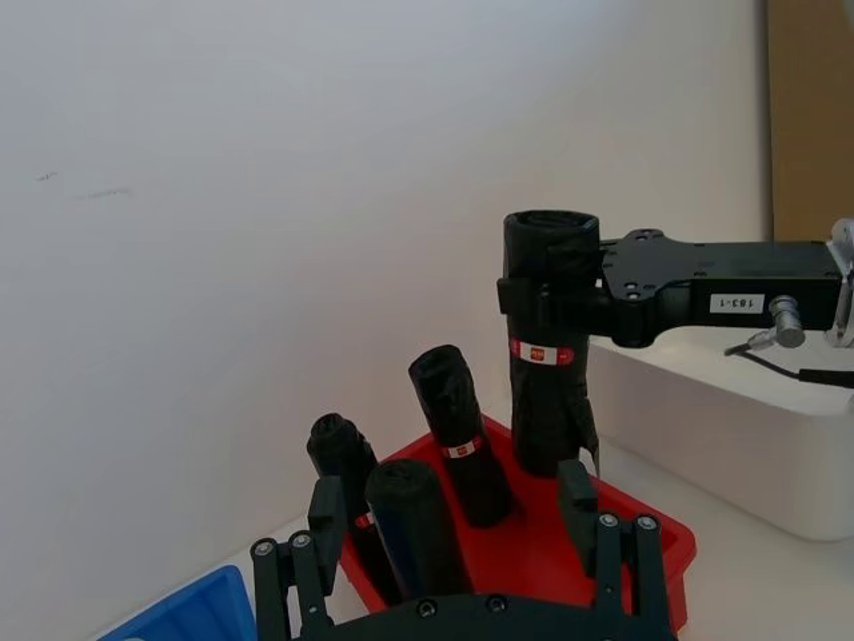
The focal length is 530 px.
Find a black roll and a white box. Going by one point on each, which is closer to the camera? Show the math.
Black roll: at (441, 374), depth ≈ 39.2 cm
White box: at (763, 440), depth ≈ 34.0 cm
Comparison: 34.0 < 39.2
Answer: white box
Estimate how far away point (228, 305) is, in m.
0.471
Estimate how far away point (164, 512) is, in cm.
47.3
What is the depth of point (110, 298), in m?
0.425
